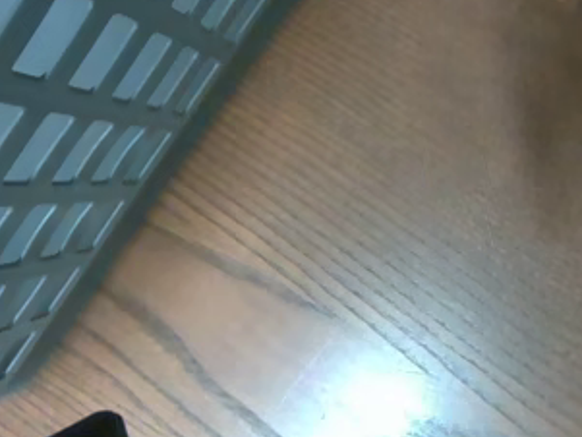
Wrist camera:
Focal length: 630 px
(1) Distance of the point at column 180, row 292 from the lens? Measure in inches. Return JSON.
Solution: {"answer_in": 13.2}
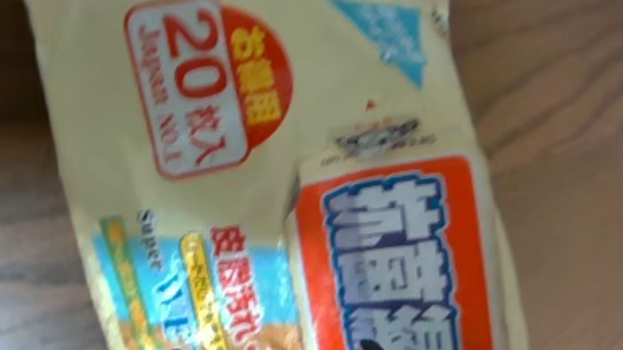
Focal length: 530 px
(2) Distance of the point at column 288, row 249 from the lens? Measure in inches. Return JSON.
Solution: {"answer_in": 4.8}
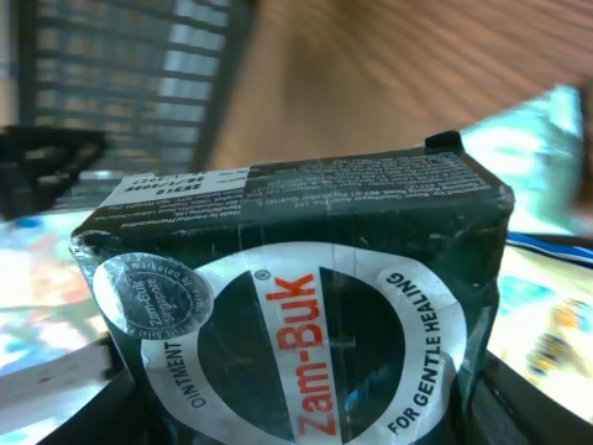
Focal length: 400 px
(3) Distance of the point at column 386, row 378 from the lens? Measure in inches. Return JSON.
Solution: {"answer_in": 2.5}
